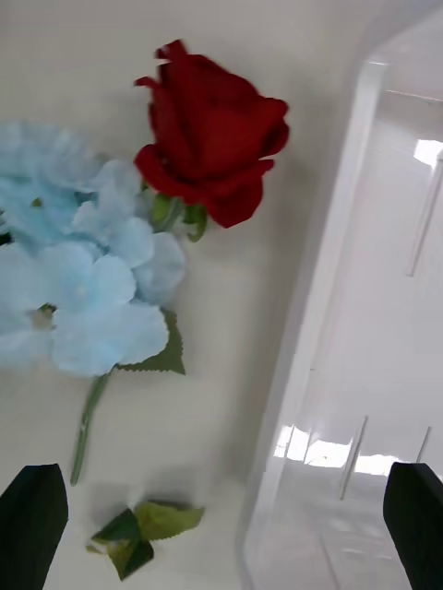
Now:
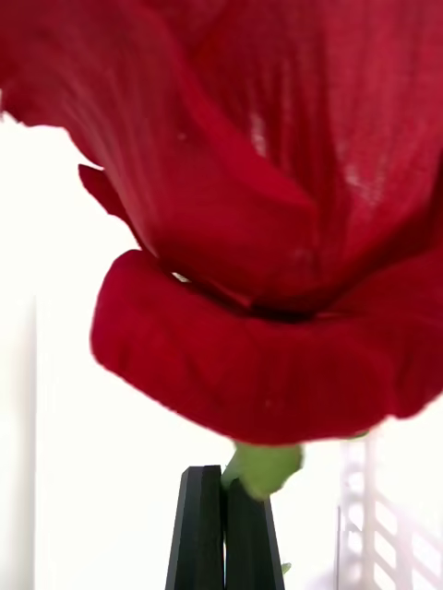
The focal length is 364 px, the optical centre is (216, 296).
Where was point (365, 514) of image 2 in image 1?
out of view
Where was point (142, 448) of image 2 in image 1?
[386, 345]
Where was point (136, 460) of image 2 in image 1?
[376, 356]
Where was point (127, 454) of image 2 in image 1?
[369, 347]
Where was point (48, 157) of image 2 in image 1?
out of view
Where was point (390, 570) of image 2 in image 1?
out of view
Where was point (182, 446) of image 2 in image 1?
[426, 353]
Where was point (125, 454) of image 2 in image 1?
[367, 348]
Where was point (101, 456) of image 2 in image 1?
[342, 344]
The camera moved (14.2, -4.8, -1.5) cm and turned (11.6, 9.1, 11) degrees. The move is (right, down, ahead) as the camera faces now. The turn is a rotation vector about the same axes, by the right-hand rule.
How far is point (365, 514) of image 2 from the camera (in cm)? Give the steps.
In image 1: out of view, so can't triangulate
Estimated depth ≈ 29.2 cm
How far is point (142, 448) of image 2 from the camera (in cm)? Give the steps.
In image 1: (386, 345)
Lens distortion: small
Corrected for the turn = (386, 345) rotated by (-11.6, -9.1, -11) degrees = (338, 389)
Parallax in x = 338 − 142 = 196 px
Pixels from centre = 338 − 216 = 122 px
Depth = (focal length × move right − pixels from centre × move ahead) ÷ parallax = (364 × 14.2 − 122 × (-1.5)) ÷ 196 = (5168.8 − (-183)) ÷ 196 = 5351.8 ÷ 196 = 27.3 cm
